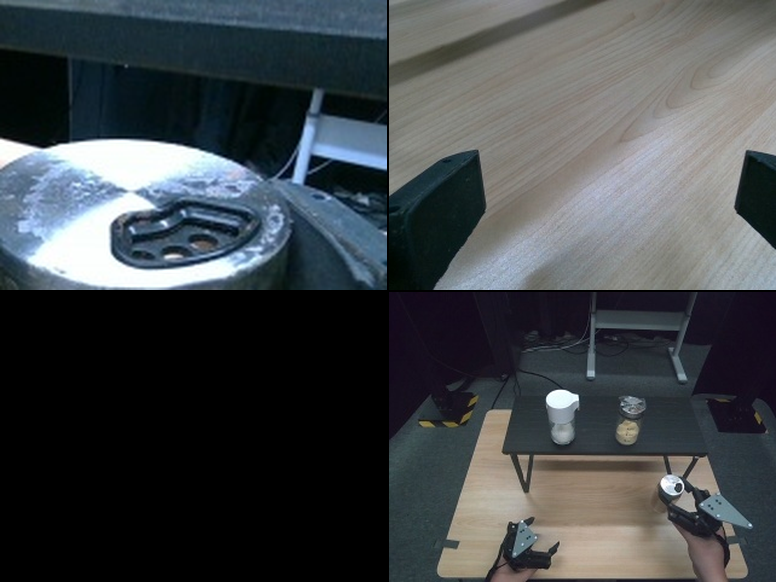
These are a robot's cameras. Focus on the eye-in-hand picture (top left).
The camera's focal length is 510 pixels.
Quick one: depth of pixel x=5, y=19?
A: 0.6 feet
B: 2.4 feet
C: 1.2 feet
A
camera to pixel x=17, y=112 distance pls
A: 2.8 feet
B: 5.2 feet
B
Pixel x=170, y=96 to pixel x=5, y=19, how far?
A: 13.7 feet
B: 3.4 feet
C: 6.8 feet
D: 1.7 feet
C
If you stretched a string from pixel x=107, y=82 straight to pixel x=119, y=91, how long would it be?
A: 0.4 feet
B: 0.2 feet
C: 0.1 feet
A
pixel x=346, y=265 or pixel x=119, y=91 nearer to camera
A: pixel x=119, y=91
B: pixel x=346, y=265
B
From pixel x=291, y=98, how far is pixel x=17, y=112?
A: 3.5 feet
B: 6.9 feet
A
